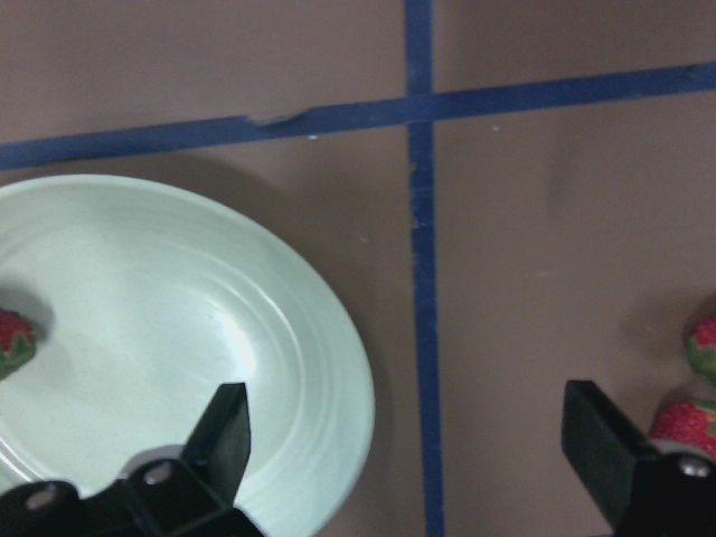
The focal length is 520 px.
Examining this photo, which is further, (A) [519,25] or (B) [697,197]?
(B) [697,197]

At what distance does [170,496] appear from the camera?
0.093m

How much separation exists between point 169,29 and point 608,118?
161mm

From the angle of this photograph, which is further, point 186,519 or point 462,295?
point 462,295

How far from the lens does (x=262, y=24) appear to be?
0.180m

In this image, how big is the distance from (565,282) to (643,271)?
1.31 inches

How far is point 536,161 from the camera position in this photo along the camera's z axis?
7.92 inches

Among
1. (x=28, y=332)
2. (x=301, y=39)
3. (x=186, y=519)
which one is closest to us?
(x=186, y=519)

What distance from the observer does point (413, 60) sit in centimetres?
18.6

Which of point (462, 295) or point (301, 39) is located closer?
point (301, 39)

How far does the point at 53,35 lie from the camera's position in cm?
17.9

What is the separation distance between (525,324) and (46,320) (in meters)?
0.198

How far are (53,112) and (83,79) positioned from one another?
0.66 inches

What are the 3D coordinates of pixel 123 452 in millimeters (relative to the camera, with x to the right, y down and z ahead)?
(-110, 84, 235)

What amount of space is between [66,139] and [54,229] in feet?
0.110

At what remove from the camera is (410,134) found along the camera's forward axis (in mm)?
196

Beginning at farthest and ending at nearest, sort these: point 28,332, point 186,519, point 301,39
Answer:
1. point 28,332
2. point 301,39
3. point 186,519

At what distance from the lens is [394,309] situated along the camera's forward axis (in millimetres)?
222

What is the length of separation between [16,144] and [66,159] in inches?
0.72

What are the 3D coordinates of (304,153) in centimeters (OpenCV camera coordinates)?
(-2.3, -4.2, 19.6)

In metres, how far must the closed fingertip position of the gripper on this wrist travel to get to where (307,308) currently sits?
0.062

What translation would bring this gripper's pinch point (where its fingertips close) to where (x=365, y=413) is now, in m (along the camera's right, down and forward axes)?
(-0.012, 0.022, 0.057)

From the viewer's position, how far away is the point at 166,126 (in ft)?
0.626

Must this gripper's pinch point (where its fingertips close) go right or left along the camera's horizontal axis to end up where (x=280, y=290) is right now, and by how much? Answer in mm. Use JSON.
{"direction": "left", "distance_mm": 45}

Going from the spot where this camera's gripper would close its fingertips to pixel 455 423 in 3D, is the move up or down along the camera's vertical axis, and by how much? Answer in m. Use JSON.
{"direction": "down", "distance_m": 0.035}

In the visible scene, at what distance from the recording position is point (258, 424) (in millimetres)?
232

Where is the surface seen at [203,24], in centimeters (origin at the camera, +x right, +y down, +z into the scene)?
(-5.6, -8.3, 17.9)
